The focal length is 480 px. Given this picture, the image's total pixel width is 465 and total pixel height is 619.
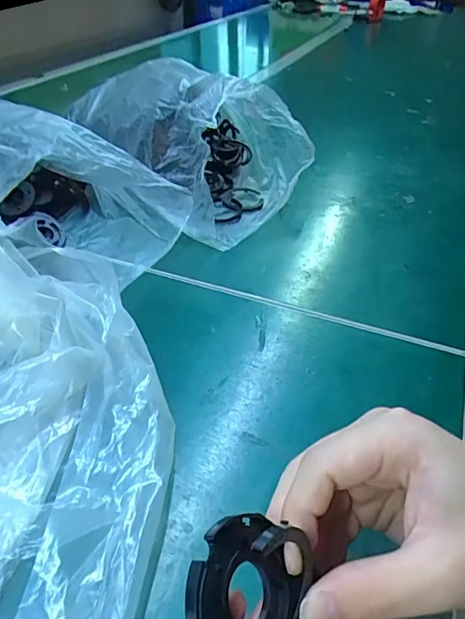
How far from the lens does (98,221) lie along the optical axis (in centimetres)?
53.8

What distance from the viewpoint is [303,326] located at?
41.7cm

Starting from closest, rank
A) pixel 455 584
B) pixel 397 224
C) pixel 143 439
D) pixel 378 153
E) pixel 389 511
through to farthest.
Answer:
pixel 455 584
pixel 389 511
pixel 143 439
pixel 397 224
pixel 378 153

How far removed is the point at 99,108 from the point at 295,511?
520 millimetres

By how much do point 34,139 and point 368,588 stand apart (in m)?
0.399

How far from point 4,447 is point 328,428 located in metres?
0.208

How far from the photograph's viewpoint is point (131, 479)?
0.276m

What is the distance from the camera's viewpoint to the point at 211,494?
293 mm

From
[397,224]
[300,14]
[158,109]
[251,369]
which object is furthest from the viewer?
[300,14]

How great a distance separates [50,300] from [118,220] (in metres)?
0.210

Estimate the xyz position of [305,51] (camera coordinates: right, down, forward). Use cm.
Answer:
(22.6, -80.4, 150.1)

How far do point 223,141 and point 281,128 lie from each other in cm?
10.5

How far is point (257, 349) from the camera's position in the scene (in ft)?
1.290

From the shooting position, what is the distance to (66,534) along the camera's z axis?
0.248m

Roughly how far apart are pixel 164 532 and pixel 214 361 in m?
0.139

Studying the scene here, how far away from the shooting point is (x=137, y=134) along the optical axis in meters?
0.492

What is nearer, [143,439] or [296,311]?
[143,439]

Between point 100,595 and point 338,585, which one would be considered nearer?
point 338,585

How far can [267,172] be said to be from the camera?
62.2cm

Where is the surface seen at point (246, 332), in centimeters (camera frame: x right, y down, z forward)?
(1.1, 2.0, 40.8)

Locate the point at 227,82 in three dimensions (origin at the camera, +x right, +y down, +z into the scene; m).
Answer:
(-0.005, -0.230, 0.488)

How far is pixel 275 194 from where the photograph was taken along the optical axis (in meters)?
0.590

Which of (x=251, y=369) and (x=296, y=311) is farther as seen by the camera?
(x=296, y=311)
